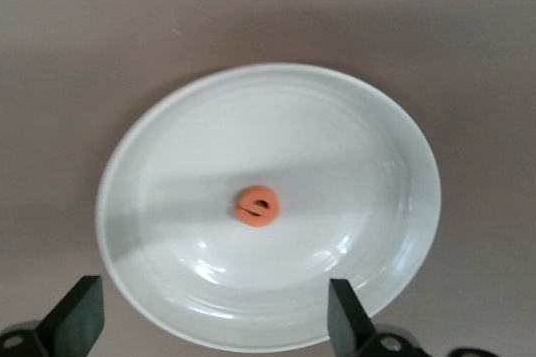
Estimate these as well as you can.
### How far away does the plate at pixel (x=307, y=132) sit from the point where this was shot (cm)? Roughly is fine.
22cm

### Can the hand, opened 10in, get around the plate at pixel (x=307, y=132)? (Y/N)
Y

